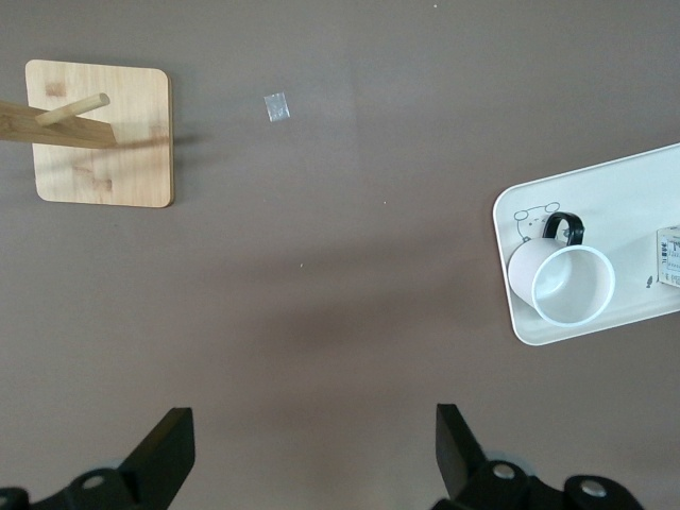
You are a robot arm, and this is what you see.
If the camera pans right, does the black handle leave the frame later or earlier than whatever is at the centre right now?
later
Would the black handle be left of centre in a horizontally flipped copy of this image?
yes
